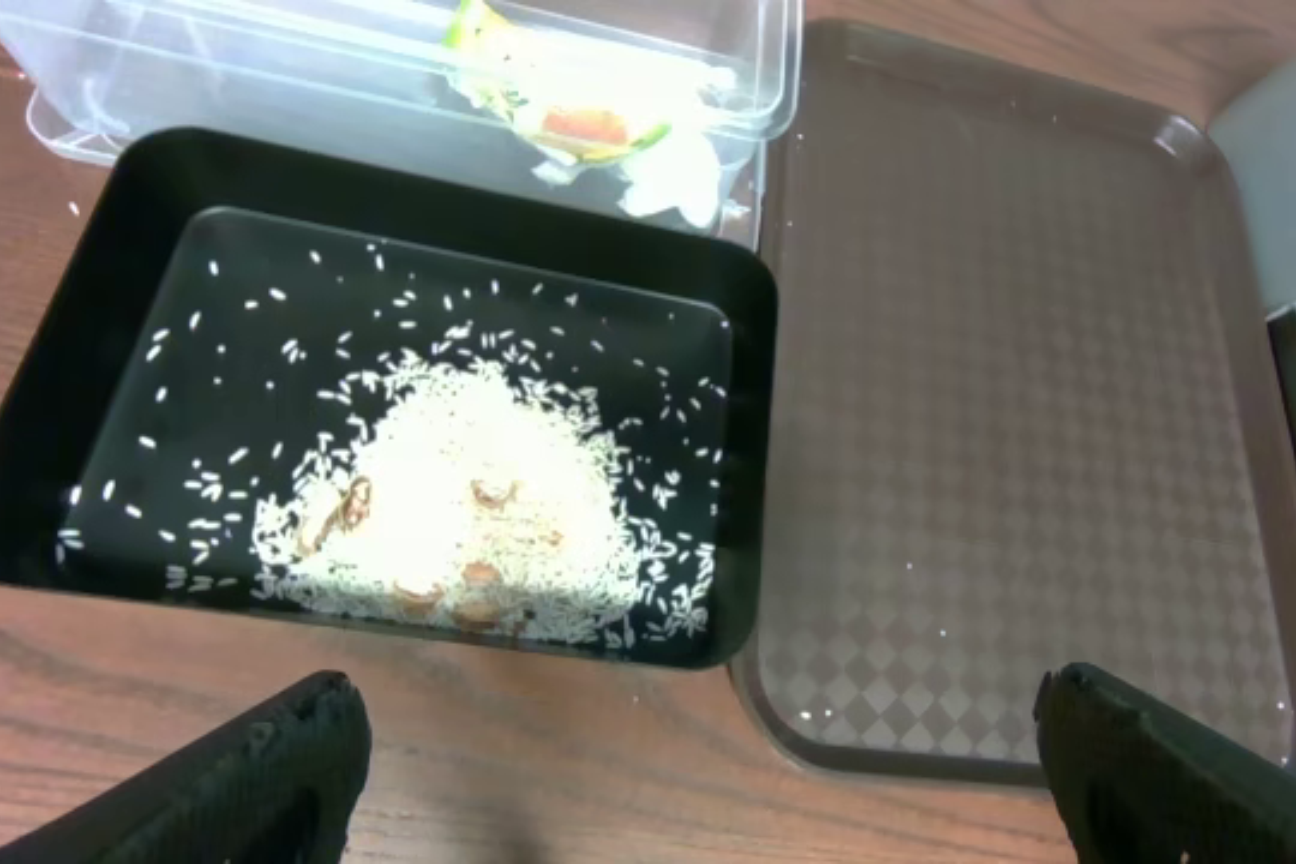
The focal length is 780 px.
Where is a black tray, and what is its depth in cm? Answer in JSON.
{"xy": [236, 217], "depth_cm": 34.3}
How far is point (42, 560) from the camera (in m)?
0.277
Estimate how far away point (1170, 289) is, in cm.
45.2
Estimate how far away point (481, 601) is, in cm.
30.6
